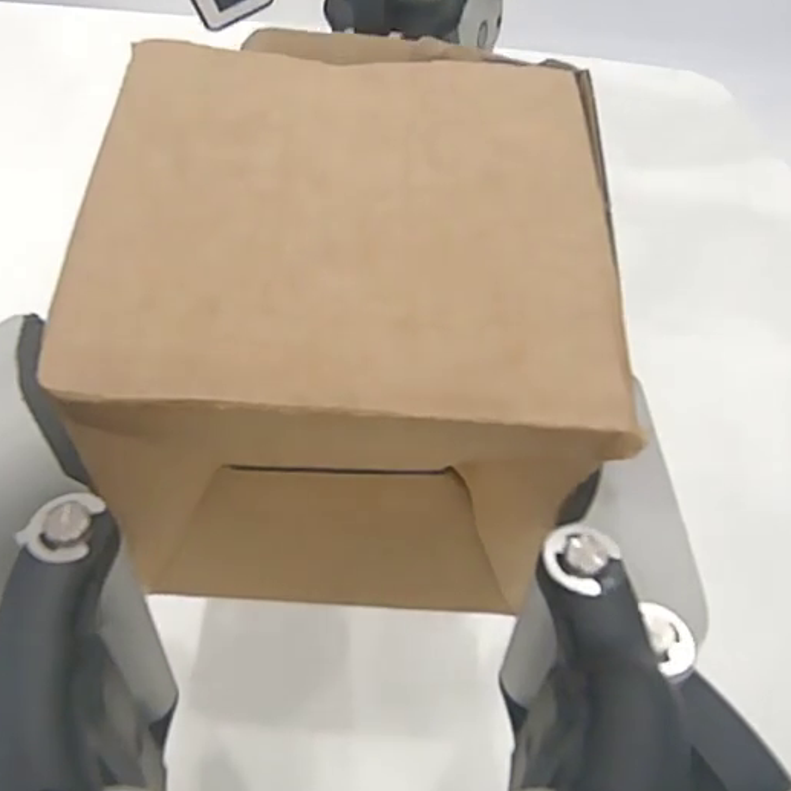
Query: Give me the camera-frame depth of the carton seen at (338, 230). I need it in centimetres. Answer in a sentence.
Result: The carton seen at (338, 230) appears at a camera distance of 10.9 centimetres.
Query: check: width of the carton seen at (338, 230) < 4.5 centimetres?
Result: No.
